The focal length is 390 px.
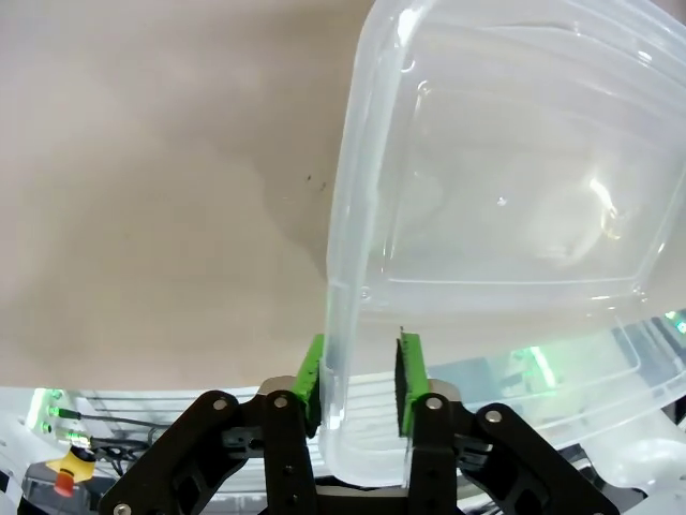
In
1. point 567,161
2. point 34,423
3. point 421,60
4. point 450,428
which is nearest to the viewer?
point 450,428

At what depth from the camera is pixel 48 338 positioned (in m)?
0.220

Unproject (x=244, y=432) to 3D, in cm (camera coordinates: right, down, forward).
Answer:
(-2.9, 4.9, 10.4)

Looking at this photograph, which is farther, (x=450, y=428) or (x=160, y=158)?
(x=160, y=158)

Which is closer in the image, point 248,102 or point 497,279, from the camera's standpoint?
point 248,102

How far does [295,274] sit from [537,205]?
14.5 centimetres

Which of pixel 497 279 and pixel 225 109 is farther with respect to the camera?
pixel 497 279

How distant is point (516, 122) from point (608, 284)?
170 mm

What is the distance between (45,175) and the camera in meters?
0.158

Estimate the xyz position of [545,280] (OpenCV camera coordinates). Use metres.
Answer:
(0.136, 0.012, 0.239)

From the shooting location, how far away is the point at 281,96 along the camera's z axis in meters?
0.161

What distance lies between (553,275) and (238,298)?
0.205m

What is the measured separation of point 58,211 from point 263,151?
120 millimetres

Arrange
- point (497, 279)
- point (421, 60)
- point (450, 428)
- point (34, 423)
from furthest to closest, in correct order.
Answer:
point (34, 423)
point (497, 279)
point (421, 60)
point (450, 428)

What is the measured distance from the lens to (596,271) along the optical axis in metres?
0.244

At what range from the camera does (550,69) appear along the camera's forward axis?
6.10 inches

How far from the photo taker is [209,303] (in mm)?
221

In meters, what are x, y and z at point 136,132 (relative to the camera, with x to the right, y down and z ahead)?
(-0.097, -0.061, 0.158)

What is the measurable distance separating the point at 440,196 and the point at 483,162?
2.9 cm

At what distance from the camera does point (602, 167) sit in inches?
7.58

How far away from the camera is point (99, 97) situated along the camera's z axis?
0.144 metres

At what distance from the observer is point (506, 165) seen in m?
0.186
